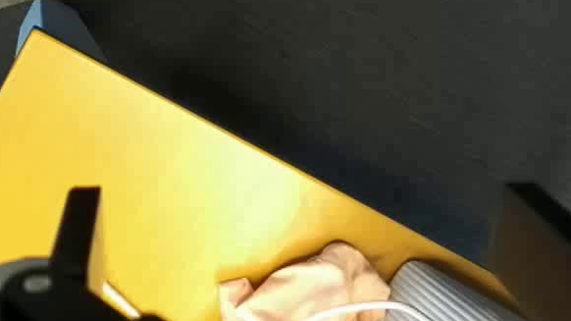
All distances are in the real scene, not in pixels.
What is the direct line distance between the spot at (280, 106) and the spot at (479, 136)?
Best guess: 0.43 m.
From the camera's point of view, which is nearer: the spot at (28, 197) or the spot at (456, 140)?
The spot at (28, 197) is closer to the camera.
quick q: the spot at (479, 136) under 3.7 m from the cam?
yep
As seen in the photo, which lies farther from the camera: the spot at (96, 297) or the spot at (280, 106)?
the spot at (280, 106)
